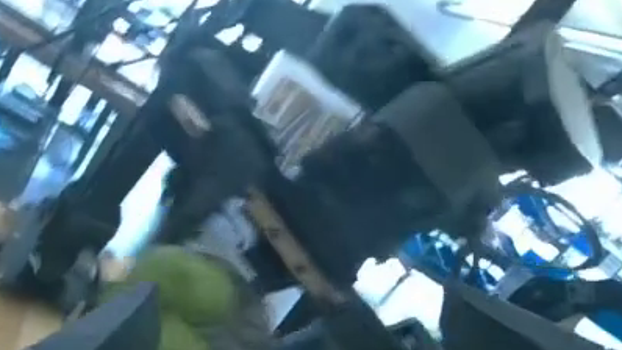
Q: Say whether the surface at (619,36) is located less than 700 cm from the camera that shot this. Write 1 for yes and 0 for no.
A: 1
